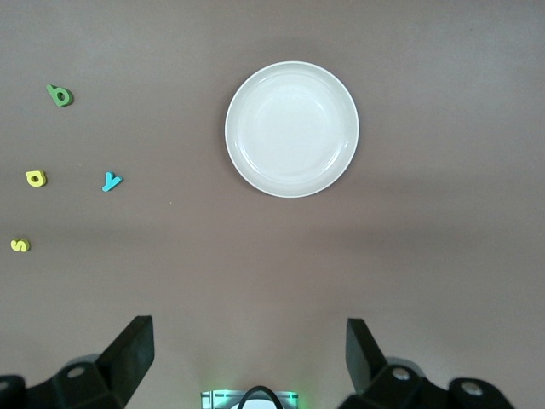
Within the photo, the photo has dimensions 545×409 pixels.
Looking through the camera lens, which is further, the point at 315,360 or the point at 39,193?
the point at 315,360

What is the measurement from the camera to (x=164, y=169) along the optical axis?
1.716ft

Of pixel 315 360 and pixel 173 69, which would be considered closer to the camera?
pixel 173 69

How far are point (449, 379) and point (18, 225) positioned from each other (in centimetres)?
85.3

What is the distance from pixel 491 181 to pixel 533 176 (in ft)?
0.228

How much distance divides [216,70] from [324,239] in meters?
0.319

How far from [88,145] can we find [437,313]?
67.4cm

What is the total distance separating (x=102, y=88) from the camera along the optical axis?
1.586ft

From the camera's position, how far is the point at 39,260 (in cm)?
56.7

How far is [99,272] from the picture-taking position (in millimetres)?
577

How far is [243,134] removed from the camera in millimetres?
500

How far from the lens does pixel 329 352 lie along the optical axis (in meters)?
0.639

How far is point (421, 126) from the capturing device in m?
0.510

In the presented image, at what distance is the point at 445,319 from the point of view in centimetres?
61.9

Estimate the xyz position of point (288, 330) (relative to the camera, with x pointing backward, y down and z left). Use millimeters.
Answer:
(-622, 235, -26)

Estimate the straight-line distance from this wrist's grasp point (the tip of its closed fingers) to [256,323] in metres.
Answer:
0.480

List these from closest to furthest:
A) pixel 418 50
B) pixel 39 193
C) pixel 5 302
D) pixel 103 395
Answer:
pixel 103 395
pixel 418 50
pixel 39 193
pixel 5 302

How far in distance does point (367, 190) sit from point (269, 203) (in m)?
0.162

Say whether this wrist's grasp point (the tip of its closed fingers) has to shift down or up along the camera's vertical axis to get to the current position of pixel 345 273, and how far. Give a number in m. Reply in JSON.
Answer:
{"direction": "down", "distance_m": 0.059}

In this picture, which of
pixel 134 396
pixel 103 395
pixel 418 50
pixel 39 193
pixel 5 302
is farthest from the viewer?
pixel 134 396

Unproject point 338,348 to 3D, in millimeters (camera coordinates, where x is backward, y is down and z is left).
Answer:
(-637, 278, -124)

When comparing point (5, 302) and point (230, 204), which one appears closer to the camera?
point (230, 204)

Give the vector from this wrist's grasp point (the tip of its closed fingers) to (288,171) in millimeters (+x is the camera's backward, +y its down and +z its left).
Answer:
(-358, -114, -32)

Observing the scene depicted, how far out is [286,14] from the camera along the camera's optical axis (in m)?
0.459

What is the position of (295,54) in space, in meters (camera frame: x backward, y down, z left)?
(-0.475, -0.220, -0.031)

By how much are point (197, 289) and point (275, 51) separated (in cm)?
41.5

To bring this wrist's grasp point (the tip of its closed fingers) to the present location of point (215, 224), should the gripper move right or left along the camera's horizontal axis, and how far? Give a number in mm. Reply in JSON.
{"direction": "left", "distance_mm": 88}
